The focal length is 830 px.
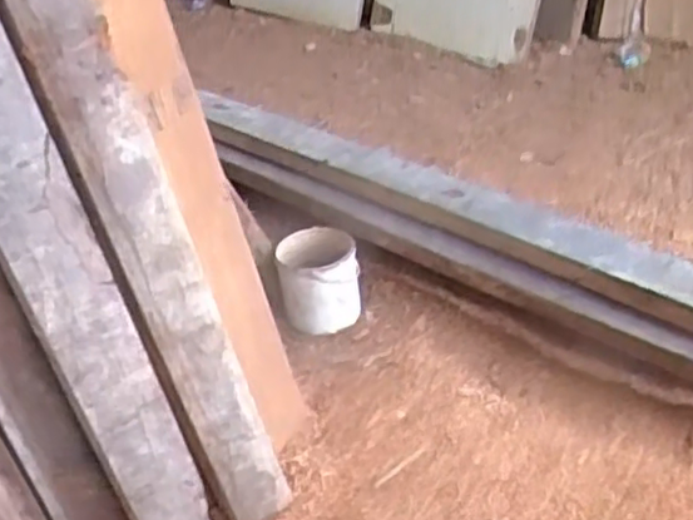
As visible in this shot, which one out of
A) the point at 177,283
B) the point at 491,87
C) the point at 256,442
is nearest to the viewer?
the point at 177,283

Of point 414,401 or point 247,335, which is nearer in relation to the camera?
point 247,335

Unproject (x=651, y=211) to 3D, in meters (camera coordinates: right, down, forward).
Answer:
(0.778, -0.124, 2.151)

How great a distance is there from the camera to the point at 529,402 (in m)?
1.691

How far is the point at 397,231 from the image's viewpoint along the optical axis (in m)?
1.887

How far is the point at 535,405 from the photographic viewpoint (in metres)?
1.685

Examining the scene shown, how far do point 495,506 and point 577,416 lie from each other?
0.285 meters

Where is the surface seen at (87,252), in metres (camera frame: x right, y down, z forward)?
(-0.354, -0.010, 1.121)

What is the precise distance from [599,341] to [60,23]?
3.885 ft

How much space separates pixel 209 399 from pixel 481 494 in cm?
54.0

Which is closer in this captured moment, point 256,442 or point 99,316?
point 99,316

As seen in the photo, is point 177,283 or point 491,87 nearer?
point 177,283

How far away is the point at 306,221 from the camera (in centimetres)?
195.3

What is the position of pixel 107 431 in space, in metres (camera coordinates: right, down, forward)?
(-0.352, 0.253, 1.204)

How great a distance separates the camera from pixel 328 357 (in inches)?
70.81

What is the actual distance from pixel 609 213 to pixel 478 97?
2.380 feet

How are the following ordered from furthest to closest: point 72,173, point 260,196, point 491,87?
point 491,87 → point 260,196 → point 72,173

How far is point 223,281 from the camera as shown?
1.437 meters

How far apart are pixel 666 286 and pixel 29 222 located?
1.131 meters

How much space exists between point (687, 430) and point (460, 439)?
1.384 ft

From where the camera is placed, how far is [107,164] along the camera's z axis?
1107 millimetres

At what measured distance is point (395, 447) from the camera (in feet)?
5.225

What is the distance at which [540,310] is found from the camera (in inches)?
68.22
